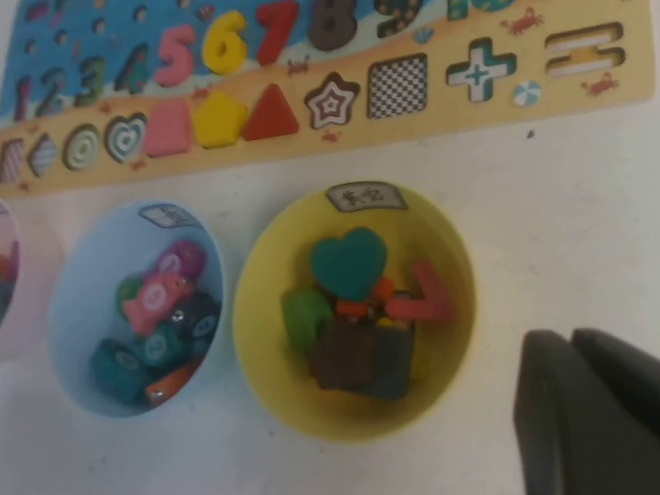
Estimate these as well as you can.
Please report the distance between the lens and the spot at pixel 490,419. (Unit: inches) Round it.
About 12in.
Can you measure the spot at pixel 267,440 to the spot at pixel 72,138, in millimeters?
About 275mm.
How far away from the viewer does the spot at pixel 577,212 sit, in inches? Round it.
About 12in.
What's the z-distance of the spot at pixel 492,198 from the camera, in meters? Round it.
About 0.33m.
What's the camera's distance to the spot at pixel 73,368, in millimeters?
About 368mm.
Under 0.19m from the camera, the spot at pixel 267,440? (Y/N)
N.
